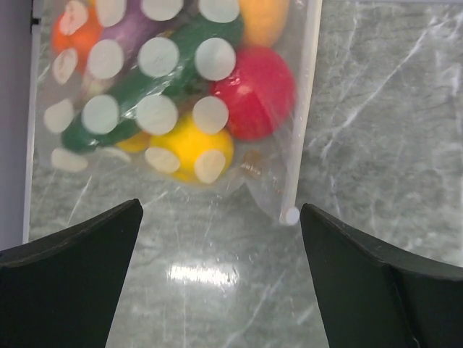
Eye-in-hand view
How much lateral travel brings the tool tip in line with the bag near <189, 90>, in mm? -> left by 26mm
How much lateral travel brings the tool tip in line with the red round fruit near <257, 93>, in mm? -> right by 26mm
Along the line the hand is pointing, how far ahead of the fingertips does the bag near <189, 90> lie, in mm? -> 99mm
